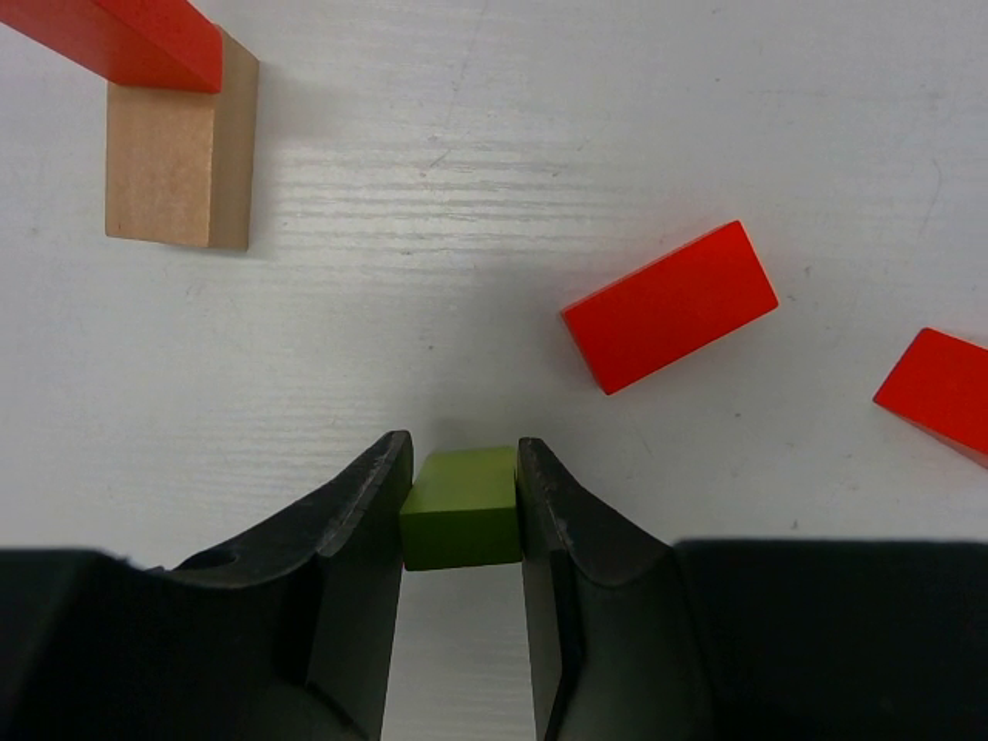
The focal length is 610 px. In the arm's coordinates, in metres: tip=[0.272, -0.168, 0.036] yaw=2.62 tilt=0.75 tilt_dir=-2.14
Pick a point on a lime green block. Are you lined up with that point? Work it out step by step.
Lime green block: pixel (460, 507)
Where the gripper would land if it went straight down: (465, 429)
Error right in the picture ≈ -0.001 m
Error up in the picture ≈ -0.006 m
Picture right, in the arm's axes = (cos(yaw), sin(yaw)) = (cos(2.62), sin(2.62)) = (-0.867, 0.498)
Picture up, in the arm's axes = (-sin(yaw), cos(yaw)) = (-0.498, -0.867)
Move = error right · picture right + error up · picture up = -0.001 · (-0.867, 0.498) + (-0.006) · (-0.498, -0.867) = (0.004, 0.005) m
Goal = tip + move = (0.272, -0.168) + (0.004, 0.005) = (0.276, -0.163) m
Distance to move = √(0.004² + 0.005²) = 0.006 m
Lined up (within 0.02 m)? 0.006 < 0.02, so yes
